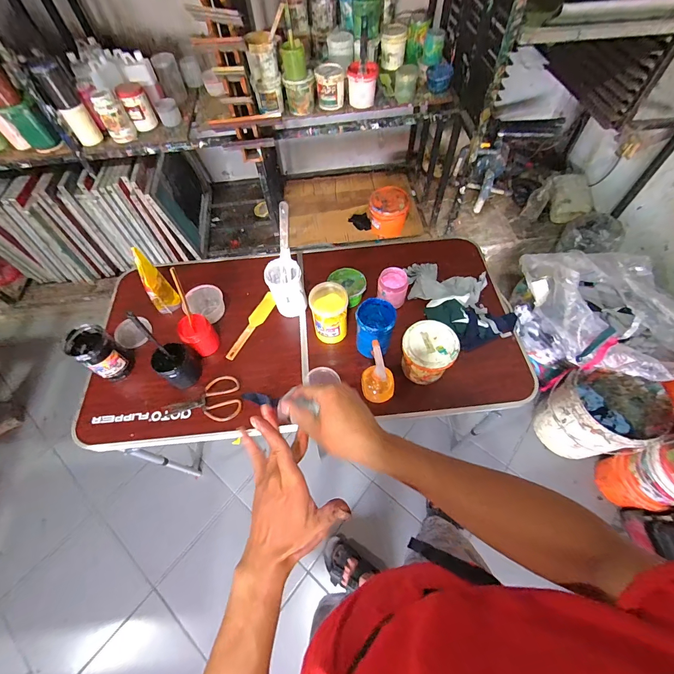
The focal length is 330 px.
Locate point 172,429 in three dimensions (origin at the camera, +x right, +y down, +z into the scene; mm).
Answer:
(-419, 236, 851)

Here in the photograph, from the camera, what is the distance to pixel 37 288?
1826mm

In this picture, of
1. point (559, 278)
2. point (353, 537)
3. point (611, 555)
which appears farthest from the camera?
point (353, 537)

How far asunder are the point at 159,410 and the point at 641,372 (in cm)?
147.7

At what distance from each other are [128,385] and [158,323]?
208 millimetres

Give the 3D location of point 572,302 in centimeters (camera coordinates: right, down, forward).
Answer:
(78.8, -11.6, 111.7)

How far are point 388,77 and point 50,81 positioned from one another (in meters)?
1.307

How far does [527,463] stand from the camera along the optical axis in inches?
52.01

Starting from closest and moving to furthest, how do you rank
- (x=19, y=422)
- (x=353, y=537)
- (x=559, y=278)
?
(x=559, y=278) → (x=353, y=537) → (x=19, y=422)

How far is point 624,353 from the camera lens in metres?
1.092

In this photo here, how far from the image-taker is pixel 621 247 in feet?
5.358

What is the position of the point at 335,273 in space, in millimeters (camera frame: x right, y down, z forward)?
(-6, -186, 978)

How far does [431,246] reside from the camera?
3.801 feet

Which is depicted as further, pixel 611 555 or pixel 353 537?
pixel 353 537

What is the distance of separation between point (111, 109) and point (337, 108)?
88.1 cm

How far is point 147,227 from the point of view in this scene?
64.16 inches

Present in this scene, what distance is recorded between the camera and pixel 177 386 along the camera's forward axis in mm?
853

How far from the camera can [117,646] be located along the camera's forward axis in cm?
114.5

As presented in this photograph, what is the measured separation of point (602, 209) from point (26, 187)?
2698mm

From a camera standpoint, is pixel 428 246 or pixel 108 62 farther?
pixel 108 62

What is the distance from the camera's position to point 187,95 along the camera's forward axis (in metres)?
1.540

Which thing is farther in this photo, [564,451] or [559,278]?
[564,451]

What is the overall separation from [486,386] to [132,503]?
1.432 m
